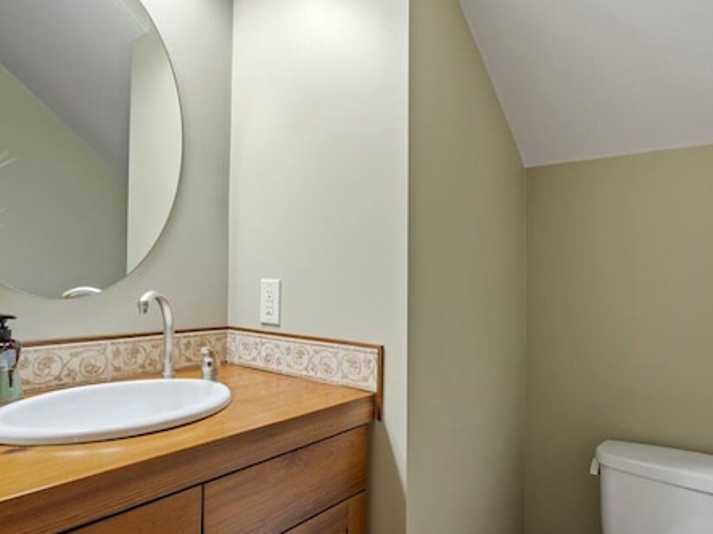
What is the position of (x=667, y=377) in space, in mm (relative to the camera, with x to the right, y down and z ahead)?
(881, 312, 1468)

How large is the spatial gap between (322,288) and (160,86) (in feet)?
2.36

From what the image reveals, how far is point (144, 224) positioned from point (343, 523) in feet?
2.93

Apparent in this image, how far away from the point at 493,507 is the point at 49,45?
1.68 metres

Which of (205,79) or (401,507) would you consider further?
(205,79)

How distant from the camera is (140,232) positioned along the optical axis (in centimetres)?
137

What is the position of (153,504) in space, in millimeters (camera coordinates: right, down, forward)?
(-301, 352, 774)

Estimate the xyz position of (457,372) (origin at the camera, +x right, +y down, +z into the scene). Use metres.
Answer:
(0.26, 0.27, 1.32)

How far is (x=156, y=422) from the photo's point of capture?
2.90ft

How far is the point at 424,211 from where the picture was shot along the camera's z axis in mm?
1198

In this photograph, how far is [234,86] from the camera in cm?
157

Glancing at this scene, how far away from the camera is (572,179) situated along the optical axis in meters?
1.63

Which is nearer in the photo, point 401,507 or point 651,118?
point 401,507

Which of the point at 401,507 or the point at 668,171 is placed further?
the point at 668,171

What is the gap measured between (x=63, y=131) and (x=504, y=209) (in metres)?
1.21

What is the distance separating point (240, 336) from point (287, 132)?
0.60 m

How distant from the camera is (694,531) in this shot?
1255 millimetres

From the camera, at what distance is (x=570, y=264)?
1.63 metres

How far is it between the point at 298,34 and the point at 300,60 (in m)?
0.07

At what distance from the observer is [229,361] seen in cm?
154

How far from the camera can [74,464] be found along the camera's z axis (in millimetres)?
738
